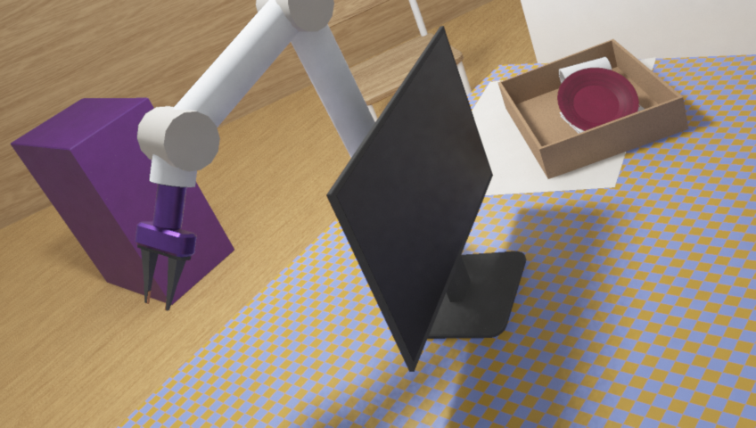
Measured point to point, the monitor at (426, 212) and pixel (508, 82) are 0.8 m apart.
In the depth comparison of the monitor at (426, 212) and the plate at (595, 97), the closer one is the monitor.
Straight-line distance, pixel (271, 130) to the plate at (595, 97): 2.8 m.
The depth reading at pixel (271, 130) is 4.2 m.
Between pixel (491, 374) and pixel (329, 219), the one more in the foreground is pixel (491, 374).
